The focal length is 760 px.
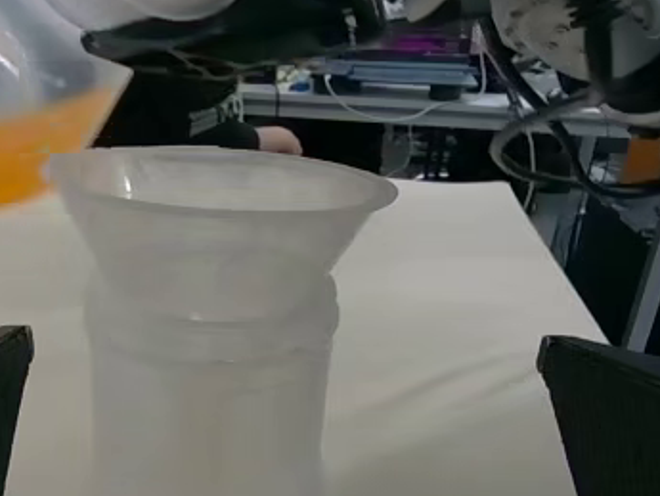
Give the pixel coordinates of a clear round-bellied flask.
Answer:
[35,20]

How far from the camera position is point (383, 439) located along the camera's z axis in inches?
12.03

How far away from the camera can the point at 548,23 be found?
1.021 ft

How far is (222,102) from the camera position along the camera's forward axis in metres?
0.305

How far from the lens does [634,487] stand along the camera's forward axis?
8.1cm

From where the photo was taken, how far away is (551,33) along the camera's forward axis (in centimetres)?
31.5
